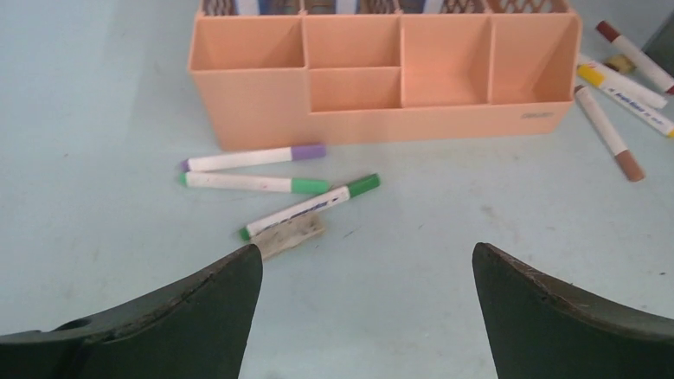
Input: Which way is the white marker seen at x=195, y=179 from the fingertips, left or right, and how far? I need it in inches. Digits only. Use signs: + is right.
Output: -6
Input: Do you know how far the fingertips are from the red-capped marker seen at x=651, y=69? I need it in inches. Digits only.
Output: 17
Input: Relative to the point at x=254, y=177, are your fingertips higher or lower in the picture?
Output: lower
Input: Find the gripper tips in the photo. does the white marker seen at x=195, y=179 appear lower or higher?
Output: higher
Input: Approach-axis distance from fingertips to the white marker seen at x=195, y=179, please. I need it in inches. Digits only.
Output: 5
